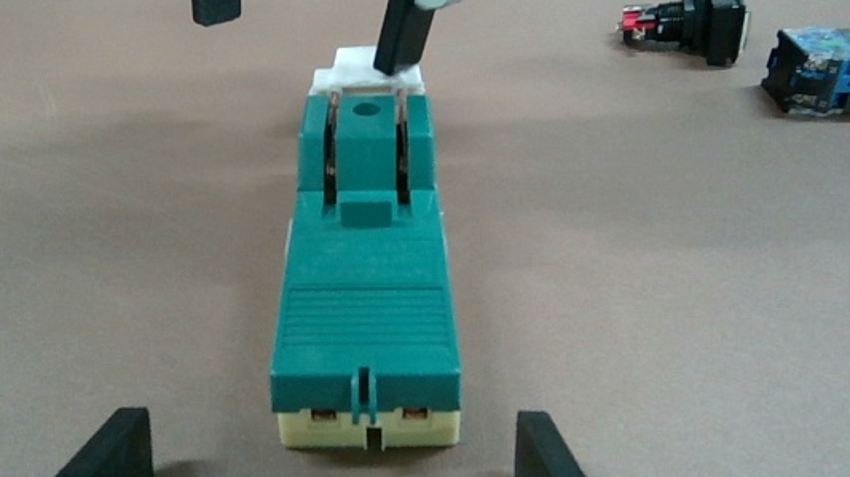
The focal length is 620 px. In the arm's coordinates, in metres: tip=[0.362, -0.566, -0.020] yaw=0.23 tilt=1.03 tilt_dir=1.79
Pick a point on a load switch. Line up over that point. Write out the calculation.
Load switch: at (364, 289)
Spot straight below the gripper: (334, 448)
Gap right in the picture ≈ 0.008 m
Gap up in the picture ≈ 0.019 m
Picture right, in the arm's axes = (cos(yaw), sin(yaw)) = (cos(0.23), sin(0.23)) = (0.974, 0.228)
Picture up, in the arm's axes = (-sin(yaw), cos(yaw)) = (-0.228, 0.974)
Move = gap right · picture right + gap up · picture up = 0.008 · (0.974, 0.228) + 0.019 · (-0.228, 0.974) = (0.003, 0.020) m
New position = tip + move = (0.362, -0.566) + (0.003, 0.020) = (0.365, -0.546) m
Distance to move = √(0.003² + 0.020²) = 0.02022 m
Already lined up (within 0.02 m)? 0.02022 ≥ 0.02, so no
